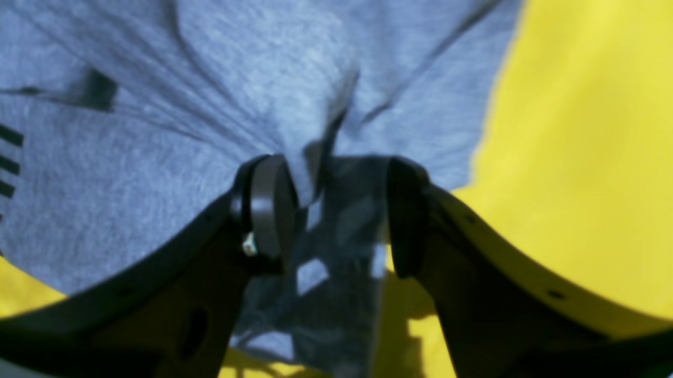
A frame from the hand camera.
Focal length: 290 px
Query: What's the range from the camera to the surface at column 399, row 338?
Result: It's roughly 16.5 cm from the lens.
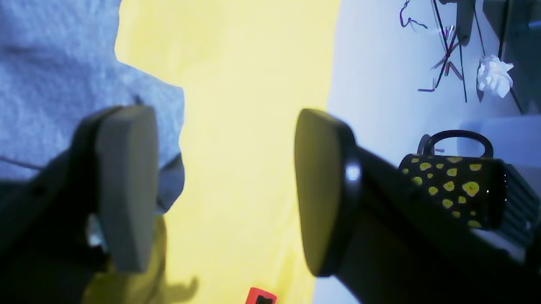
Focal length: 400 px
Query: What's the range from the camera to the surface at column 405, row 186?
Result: It's roughly 8.4 cm from the lens.
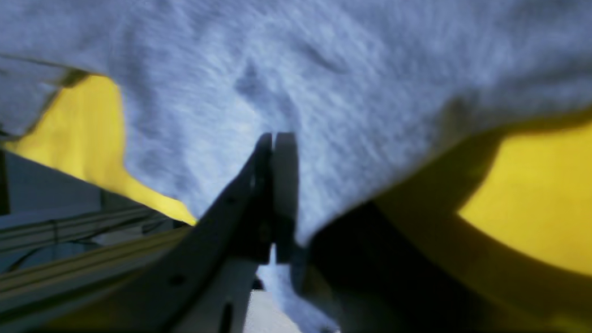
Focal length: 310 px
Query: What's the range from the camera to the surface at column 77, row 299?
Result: It's roughly 24.4 cm from the lens.
